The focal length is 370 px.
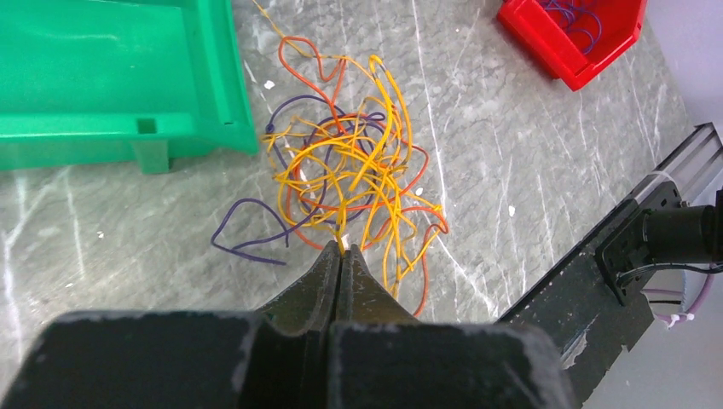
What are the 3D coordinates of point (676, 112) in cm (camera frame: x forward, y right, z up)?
(53.3, 46.3, 13.9)

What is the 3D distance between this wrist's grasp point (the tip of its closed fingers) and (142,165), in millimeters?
128

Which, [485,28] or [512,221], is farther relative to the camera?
[485,28]

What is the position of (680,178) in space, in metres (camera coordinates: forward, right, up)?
(0.502, 0.442, 0.039)

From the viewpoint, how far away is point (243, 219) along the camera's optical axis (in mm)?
240

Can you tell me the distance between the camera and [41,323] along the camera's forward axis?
0.187 metres

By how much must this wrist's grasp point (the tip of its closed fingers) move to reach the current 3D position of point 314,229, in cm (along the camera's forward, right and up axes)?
(11.1, -2.7, 0.1)

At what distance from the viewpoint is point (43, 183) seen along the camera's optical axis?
0.643 ft

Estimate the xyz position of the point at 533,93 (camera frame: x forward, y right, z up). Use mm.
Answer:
(391, 185, 121)

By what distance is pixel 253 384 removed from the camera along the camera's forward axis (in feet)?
0.117

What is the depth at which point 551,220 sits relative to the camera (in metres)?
0.374

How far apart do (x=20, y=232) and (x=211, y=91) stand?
0.402 ft

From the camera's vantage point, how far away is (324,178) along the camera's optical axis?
26.9 cm

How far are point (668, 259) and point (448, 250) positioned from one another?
11.05 inches

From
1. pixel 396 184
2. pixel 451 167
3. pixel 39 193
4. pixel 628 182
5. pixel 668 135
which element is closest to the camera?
pixel 39 193

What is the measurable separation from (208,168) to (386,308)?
0.624 ft

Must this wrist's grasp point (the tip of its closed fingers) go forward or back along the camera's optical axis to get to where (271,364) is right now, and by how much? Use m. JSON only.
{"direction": "back", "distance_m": 0.108}

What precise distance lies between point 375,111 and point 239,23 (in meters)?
0.118

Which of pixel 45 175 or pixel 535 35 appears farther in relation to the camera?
pixel 535 35

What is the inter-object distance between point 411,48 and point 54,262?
300 mm

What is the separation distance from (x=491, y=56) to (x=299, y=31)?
202mm

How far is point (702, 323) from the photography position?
469 millimetres

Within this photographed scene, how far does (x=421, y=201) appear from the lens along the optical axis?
30.5cm

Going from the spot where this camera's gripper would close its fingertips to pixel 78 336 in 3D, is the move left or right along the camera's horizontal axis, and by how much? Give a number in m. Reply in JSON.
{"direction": "left", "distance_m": 0.019}

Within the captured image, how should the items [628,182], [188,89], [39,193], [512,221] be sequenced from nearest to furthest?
[39,193] < [188,89] < [512,221] < [628,182]

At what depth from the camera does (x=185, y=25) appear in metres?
0.237

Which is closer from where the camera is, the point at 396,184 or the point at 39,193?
the point at 39,193
